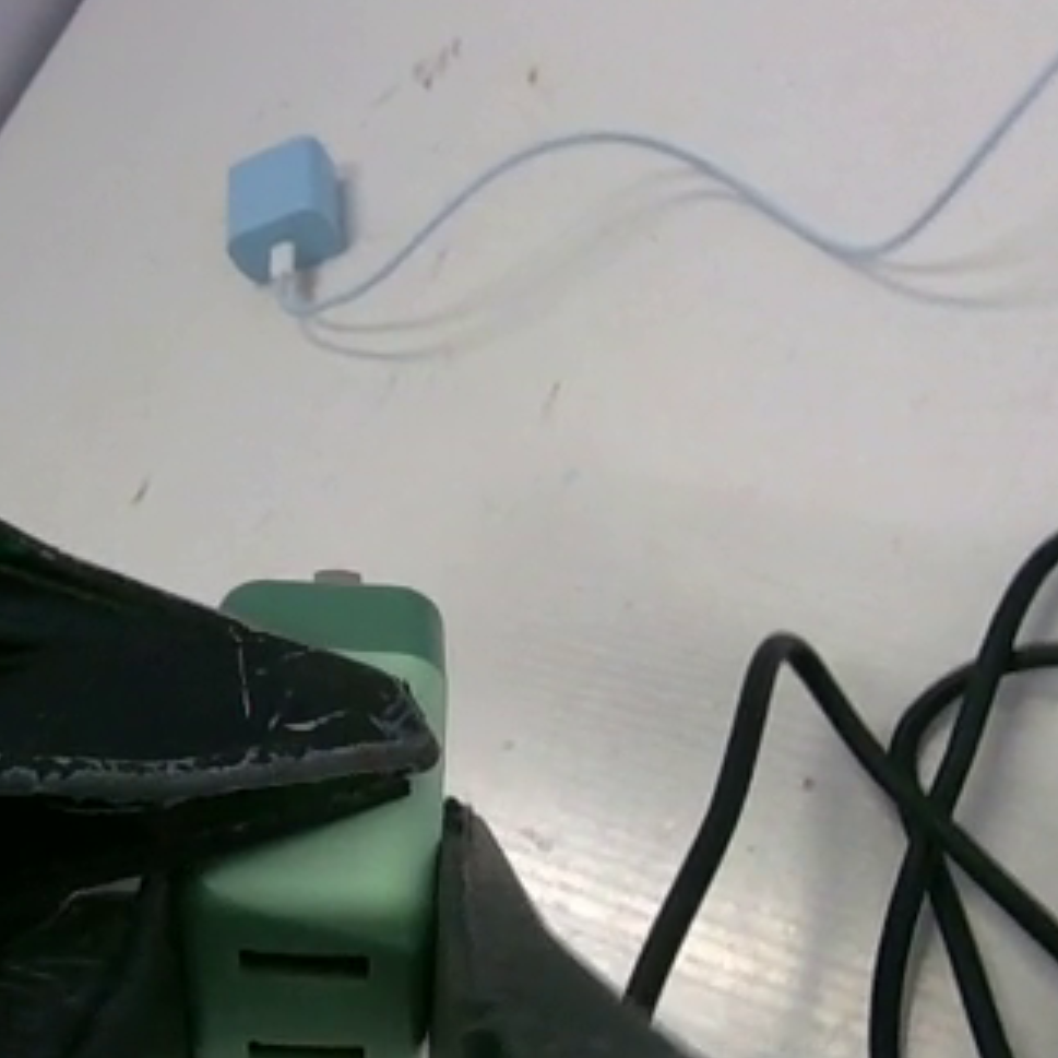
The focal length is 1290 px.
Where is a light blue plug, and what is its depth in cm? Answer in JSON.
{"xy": [286, 185], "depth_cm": 49.7}
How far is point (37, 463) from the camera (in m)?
0.537
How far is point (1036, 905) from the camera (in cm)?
28.8
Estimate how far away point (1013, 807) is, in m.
0.321
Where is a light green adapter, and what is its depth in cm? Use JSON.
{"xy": [309, 935], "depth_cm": 12.0}
